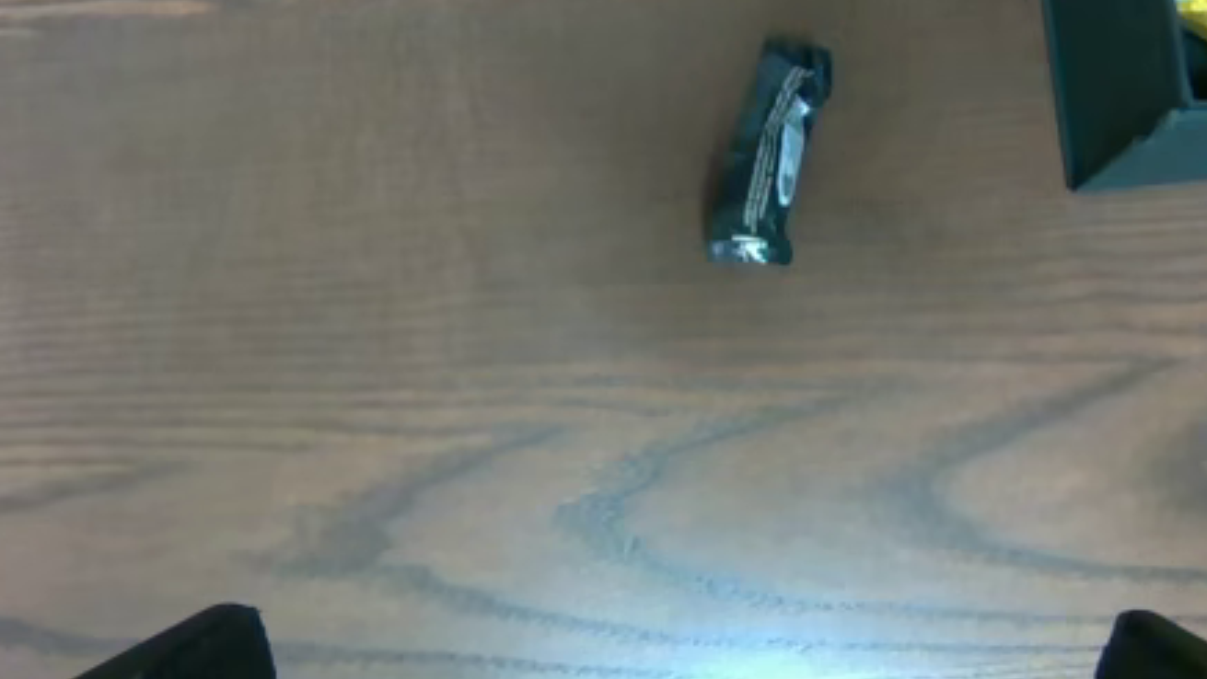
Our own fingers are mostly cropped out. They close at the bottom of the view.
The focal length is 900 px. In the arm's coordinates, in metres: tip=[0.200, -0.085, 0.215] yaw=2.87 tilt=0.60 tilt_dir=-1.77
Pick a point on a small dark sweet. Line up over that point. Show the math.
Small dark sweet: at (794, 75)
Where the gripper would land: (705, 523)
Offset right in the image ~ 0.031 m
Offset up in the image ~ 0.155 m
Image right, in the arm's axes = (cos(yaw), sin(yaw)) = (cos(2.87), sin(2.87)) = (-0.963, 0.268)
Image up, in the arm's axes = (-sin(yaw), cos(yaw)) = (-0.268, -0.963)
Move = offset right * image right + offset up * image up = 0.031 * (-0.963, 0.268) + 0.155 * (-0.268, -0.963) = (-0.071, -0.141) m
Goal = tip + move = (0.200, -0.085) + (-0.071, -0.141) = (0.129, -0.226) m
Distance to move = sqrt((-0.071)**2 + (-0.141)**2) = 0.158 m
Lined up to begin with (within 0.02 m)? 0.158 >= 0.02, so no
